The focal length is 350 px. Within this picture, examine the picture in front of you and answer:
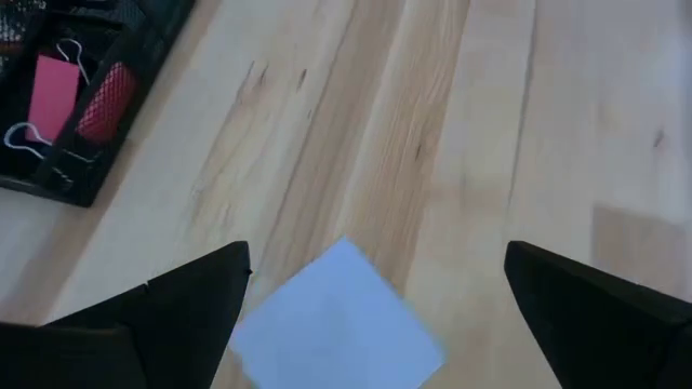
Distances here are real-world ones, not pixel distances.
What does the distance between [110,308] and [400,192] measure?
152mm

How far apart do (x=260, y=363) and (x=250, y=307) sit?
0.089 ft

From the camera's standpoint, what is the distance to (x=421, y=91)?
0.22 m

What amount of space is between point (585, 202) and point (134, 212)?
251 mm

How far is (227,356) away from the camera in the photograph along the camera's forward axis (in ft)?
0.56

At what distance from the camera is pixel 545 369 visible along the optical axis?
6.30 inches

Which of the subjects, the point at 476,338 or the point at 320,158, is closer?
the point at 476,338

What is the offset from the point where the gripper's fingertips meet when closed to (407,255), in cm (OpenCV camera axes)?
(2.0, 1.1, 7.3)

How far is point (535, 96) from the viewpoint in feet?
0.70

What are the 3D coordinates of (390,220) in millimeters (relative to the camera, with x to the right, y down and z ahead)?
(23, 12, 190)

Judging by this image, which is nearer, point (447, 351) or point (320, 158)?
point (447, 351)

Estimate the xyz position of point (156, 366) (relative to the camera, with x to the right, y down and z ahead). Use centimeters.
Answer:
(-3.5, 3.1, 6.3)

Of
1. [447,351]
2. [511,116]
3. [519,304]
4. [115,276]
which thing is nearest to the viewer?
[519,304]

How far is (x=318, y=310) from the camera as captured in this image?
0.568 ft

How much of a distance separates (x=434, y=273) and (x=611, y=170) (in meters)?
0.12

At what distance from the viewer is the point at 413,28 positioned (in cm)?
23.7

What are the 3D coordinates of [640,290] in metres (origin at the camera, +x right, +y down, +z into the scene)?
(0.061, 0.019, 0.072)

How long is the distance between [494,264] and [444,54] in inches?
5.42

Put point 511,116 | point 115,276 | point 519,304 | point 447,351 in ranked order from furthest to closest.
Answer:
point 511,116, point 115,276, point 447,351, point 519,304

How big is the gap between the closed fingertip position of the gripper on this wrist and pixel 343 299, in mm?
73

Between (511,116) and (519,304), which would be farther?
(511,116)

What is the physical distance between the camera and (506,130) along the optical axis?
206 mm

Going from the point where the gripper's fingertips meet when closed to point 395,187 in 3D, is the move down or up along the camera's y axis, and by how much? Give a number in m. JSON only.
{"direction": "up", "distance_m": 0.025}

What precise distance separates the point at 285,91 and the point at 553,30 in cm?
18.1

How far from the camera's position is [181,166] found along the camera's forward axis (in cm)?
20.8

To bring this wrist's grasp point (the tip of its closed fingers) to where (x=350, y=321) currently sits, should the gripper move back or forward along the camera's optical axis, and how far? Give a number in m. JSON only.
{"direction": "forward", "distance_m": 0.061}

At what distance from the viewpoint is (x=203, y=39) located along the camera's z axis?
0.802ft
